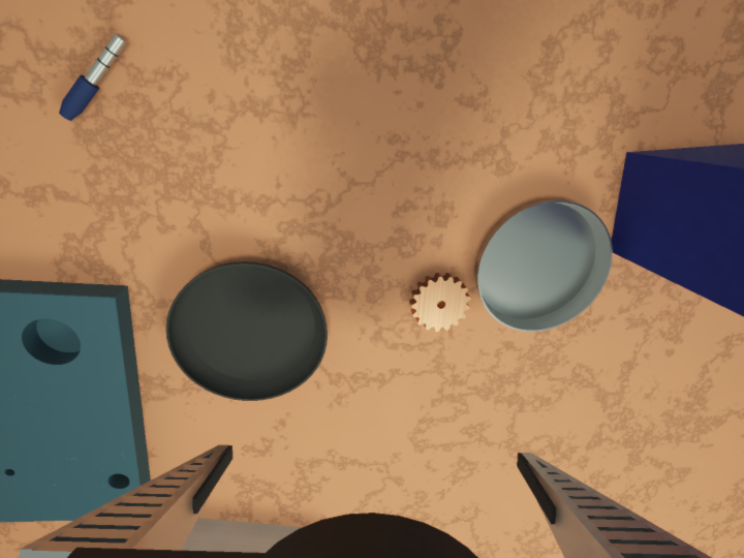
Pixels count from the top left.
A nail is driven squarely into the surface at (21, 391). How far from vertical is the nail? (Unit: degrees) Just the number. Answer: 0
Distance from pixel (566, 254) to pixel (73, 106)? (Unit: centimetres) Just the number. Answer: 31.9
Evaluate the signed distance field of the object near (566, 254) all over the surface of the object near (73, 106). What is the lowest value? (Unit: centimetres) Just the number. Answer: 23.6
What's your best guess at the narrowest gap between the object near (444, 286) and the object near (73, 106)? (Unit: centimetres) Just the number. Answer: 21.9
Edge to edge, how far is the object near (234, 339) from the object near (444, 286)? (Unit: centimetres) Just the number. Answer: 6.1
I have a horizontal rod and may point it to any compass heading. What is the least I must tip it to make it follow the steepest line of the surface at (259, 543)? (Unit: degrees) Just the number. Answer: 90
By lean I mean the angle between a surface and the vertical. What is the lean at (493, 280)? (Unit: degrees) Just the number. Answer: 90
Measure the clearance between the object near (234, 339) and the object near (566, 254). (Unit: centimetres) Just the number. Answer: 10.7
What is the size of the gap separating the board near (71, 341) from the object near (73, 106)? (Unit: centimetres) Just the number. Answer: 10.0
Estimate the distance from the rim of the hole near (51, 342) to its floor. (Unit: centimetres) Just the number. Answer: 1.5
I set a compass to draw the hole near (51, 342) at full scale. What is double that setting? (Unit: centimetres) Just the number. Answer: 3.3
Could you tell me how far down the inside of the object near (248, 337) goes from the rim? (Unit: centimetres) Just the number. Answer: 1.3
